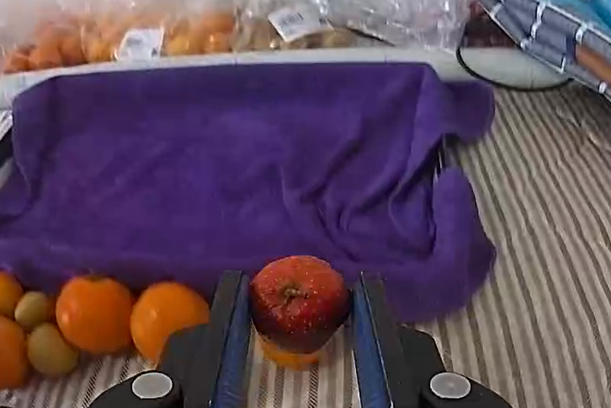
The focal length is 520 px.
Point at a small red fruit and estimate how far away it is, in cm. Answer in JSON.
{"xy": [297, 294], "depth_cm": 10.9}
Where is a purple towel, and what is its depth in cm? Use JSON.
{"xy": [185, 176], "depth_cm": 35.0}
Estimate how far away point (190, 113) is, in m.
0.409
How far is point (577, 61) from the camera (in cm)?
34.8
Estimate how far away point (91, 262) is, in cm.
24.9
